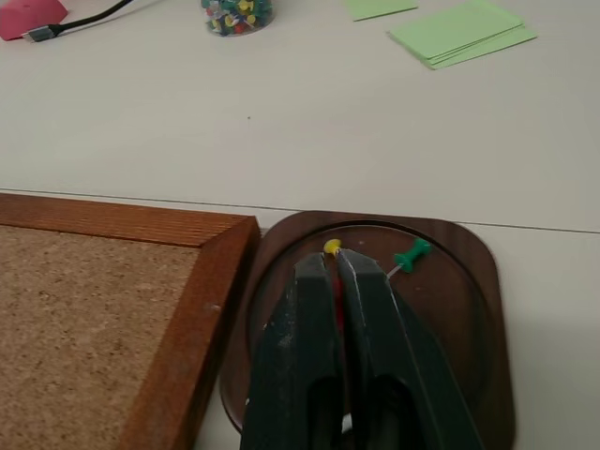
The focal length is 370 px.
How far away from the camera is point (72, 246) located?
0.163 meters

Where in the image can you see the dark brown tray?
(469, 281)

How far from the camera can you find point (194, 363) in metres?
0.121

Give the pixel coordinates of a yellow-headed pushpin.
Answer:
(332, 247)

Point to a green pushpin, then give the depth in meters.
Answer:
(413, 253), 0.138 meters

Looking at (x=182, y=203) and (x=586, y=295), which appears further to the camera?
(x=182, y=203)

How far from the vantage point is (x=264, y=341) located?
0.222 feet

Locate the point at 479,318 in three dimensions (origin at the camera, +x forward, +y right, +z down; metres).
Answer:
(0.121, 0.062, 0.030)

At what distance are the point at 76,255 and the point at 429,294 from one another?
0.146 metres

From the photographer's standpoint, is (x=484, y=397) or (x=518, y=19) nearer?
(x=484, y=397)

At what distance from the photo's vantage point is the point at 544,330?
0.123 metres

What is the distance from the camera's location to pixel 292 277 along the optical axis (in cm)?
8.0

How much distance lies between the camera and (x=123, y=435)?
0.365ft

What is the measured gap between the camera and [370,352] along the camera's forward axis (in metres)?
0.062

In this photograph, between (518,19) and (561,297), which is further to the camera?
(518,19)

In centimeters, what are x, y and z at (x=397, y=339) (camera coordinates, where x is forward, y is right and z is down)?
(6.4, 1.8, 2.0)

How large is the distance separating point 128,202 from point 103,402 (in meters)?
0.103

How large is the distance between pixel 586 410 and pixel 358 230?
0.091m

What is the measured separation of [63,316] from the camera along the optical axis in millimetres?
141

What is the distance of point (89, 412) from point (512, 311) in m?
0.146
